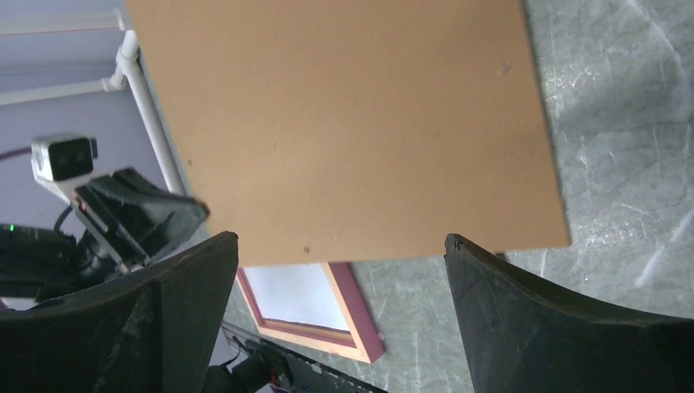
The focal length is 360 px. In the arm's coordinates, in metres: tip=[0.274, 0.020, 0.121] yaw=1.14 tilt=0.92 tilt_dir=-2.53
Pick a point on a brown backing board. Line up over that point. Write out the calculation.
Brown backing board: at (355, 110)
Where the gripper would land: (468, 179)
Offset right in the picture ≈ -0.073 m
Offset up in the picture ≈ 0.030 m
Picture right, in the arm's axes = (cos(yaw), sin(yaw)) = (cos(1.14), sin(1.14)) = (0.418, 0.909)
Picture up, in the arm's axes = (-sin(yaw), cos(yaw)) = (-0.909, 0.418)
Move = offset right × picture right + offset up × picture up = -0.073 × (0.418, 0.909) + 0.030 × (-0.909, 0.418) = (-0.058, -0.054) m
New position = tip + move = (0.274, 0.020) + (-0.058, -0.054) = (0.216, -0.034) m
Length of the move = √((-0.058)² + (-0.054)²) = 0.079 m
Lined up to begin with (within 0.02 m)? 0.079 ≥ 0.02, so no
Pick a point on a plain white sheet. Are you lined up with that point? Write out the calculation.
Plain white sheet: at (292, 292)
Where the gripper would land: (468, 179)
Offset right in the picture ≈ -0.252 m
Offset up in the picture ≈ -0.260 m
Picture right, in the arm's axes = (cos(yaw), sin(yaw)) = (cos(1.14), sin(1.14)) = (0.418, 0.909)
Picture up, in the arm's axes = (-sin(yaw), cos(yaw)) = (-0.909, 0.418)
Move = offset right × picture right + offset up × picture up = -0.252 × (0.418, 0.909) + (-0.260) × (-0.909, 0.418) = (0.131, -0.338) m
New position = tip + move = (0.274, 0.020) + (0.131, -0.338) = (0.405, -0.318) m
Length of the move = √(0.131² + (-0.338)²) = 0.362 m
Lined up (within 0.02 m)? 0.362 ≥ 0.02, so no
